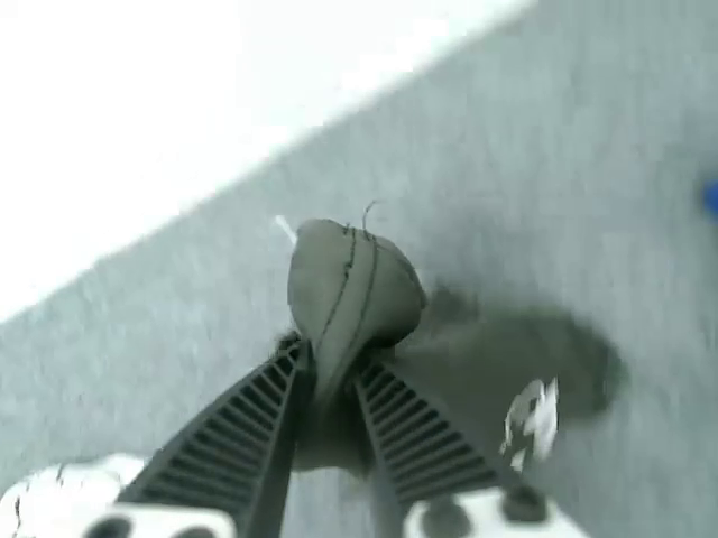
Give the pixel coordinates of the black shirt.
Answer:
[353, 286]

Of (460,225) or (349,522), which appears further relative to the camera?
(460,225)

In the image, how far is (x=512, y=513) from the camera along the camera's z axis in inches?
2.93

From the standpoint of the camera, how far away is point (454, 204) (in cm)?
43.6

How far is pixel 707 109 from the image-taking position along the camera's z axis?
1.387ft

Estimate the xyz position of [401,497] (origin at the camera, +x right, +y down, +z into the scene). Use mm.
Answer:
(7, 37, 82)

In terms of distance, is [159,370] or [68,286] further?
[68,286]

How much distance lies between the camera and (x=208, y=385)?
41.1 centimetres

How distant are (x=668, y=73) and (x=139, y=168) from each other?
1.561 feet

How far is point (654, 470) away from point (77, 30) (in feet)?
1.551

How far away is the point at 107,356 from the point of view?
447 millimetres

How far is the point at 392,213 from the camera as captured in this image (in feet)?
1.465

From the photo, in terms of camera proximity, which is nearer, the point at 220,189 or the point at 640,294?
the point at 640,294

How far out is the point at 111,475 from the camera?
0.385 metres

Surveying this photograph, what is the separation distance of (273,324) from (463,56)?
330mm

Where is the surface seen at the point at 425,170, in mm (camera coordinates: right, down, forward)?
(62, -91, 460)

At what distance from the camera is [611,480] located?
1.040 feet

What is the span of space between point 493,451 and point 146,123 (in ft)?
1.370
